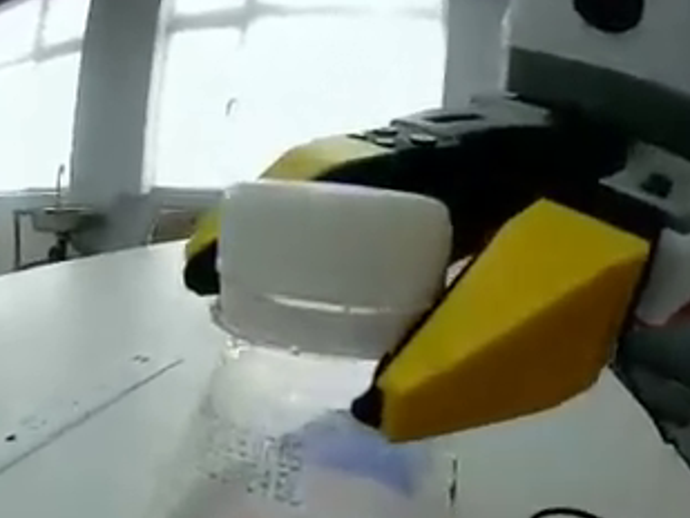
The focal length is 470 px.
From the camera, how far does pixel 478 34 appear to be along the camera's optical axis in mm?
2294

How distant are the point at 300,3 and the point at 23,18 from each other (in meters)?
2.446

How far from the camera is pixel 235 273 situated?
0.200 feet

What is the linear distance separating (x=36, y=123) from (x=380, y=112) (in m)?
2.540

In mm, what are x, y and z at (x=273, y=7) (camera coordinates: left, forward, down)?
(374, 2563, -1561)

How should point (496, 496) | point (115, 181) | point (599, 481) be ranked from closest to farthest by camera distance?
point (496, 496), point (599, 481), point (115, 181)

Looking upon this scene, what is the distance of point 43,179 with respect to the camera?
2971 mm

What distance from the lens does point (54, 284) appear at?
76.1 centimetres

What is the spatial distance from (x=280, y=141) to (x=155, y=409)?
2435mm

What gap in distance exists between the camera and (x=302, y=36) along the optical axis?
2549 millimetres

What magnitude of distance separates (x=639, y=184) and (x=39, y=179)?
12.352 ft

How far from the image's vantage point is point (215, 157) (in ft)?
8.981

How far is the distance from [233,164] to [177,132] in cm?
45.2

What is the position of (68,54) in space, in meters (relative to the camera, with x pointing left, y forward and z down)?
(1.953, 2.853, -1.663)

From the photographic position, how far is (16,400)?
1.074 ft

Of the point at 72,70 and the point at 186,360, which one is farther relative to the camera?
the point at 72,70

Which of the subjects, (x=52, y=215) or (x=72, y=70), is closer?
(x=52, y=215)

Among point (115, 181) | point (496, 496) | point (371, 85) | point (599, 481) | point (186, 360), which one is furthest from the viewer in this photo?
point (115, 181)

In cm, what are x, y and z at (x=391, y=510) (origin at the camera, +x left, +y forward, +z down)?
(-0.8, 6.4, 3.8)

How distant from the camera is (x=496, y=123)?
0.123 metres

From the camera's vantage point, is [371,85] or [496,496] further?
[371,85]

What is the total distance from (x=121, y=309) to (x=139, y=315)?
49 millimetres

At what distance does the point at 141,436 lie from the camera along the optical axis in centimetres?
31.3
